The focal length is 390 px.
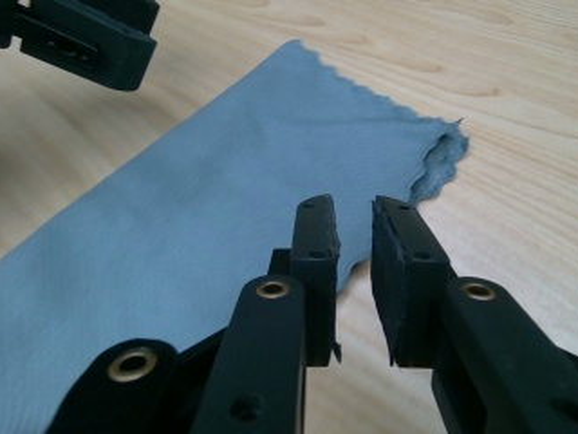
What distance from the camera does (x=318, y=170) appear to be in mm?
182

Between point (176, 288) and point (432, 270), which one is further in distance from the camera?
point (176, 288)

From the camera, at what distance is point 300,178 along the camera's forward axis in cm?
17.9

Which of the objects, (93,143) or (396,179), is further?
(93,143)

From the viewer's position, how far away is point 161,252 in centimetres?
17.0

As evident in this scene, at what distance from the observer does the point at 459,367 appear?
0.217 ft

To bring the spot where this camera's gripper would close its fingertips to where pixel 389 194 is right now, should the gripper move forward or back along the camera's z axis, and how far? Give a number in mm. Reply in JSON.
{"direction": "forward", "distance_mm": 58}

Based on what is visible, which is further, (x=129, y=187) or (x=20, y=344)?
(x=129, y=187)

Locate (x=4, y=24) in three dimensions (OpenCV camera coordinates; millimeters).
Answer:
(-91, -62, 133)

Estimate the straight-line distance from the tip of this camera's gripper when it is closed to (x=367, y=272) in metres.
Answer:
0.045

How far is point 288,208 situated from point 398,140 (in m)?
0.064

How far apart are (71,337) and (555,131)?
0.226 meters

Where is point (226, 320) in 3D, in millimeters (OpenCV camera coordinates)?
(-23, 38, 148)

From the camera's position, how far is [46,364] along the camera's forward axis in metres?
0.157

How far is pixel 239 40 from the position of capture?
0.827 feet

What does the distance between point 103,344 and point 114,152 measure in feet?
0.343

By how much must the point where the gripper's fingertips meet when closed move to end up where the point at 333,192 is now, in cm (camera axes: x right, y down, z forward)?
(0.2, -1.7, 6.1)

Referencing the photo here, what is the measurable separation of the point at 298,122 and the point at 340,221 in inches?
2.63

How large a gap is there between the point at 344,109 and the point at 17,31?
135 mm

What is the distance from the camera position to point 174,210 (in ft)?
0.591

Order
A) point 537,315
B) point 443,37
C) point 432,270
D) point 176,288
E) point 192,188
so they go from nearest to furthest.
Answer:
point 432,270 < point 537,315 < point 176,288 < point 192,188 < point 443,37

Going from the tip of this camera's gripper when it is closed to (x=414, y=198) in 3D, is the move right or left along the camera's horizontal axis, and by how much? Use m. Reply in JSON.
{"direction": "right", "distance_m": 0.036}

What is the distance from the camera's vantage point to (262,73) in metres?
0.230

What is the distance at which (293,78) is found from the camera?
22.2 cm

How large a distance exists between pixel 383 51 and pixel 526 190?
0.379 feet

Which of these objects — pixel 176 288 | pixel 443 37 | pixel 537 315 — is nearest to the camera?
pixel 537 315

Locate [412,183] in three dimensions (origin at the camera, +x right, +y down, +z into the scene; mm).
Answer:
(55, -15, 170)
